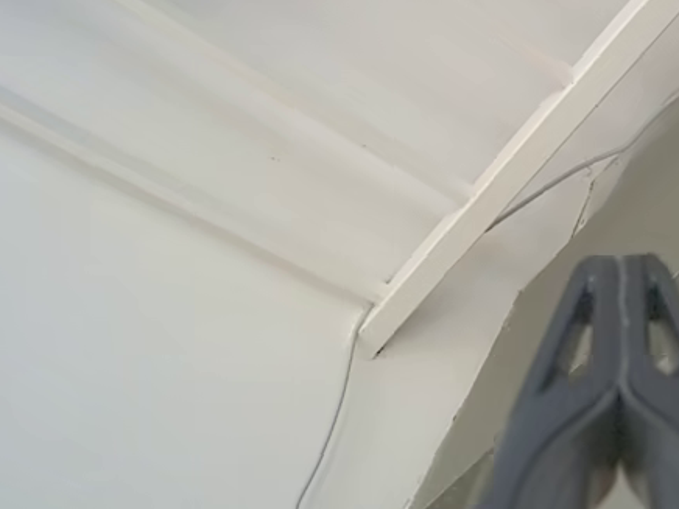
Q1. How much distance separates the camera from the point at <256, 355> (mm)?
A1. 1042 millimeters.

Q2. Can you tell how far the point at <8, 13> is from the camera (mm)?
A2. 986 millimeters.

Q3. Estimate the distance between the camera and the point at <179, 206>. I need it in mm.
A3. 987 millimeters.

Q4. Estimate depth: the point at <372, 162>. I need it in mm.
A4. 1073 millimeters.

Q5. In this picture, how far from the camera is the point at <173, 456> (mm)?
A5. 1021 millimeters.

